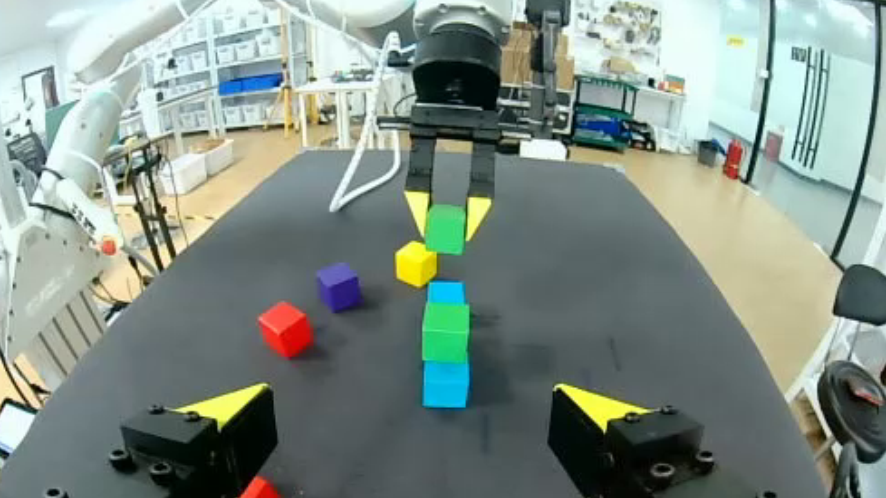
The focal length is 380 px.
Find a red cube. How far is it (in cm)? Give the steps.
Pixel: (288, 334)
Opposite edges: (272, 307), (300, 350)
Span in pixels = √((300 − 272)² + (350 − 307)²) = 51 px
True span ≈ 4.1 cm
Depth = focal length × true span ÷ span in pixels = 380 × 4.1 ÷ 51 = 30.5 cm
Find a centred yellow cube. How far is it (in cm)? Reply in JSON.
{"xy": [412, 259], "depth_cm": 37.1}
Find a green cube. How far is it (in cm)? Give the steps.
Pixel: (444, 319)
Opposite edges: (445, 303), (445, 361)
Span in pixels = 361 − 303 = 58 px
True span ≈ 3.9 cm
Depth = focal length × true span ÷ span in pixels = 380 × 3.9 ÷ 58 = 25.6 cm
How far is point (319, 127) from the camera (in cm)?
406.4
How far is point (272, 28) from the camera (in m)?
3.646
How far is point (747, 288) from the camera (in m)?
1.578
